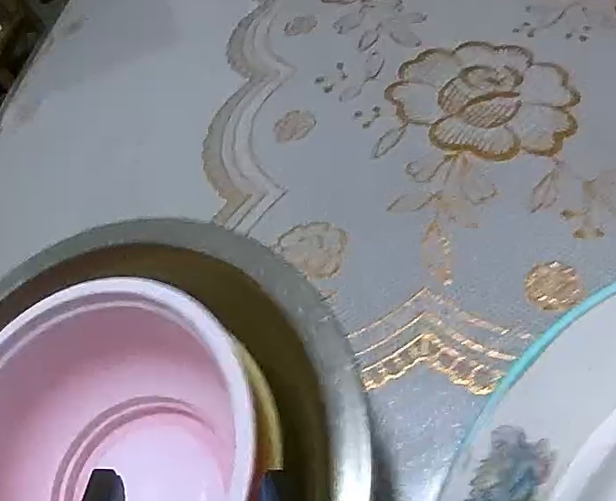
**What's the distance to the spot at pixel (x=402, y=209) from the camera position?**
225 mm

**Estimate depth: the spot at pixel (x=74, y=238).**
191 mm

**quick q: the spot at pixel (x=482, y=321) under 100 mm from the cam?**
no

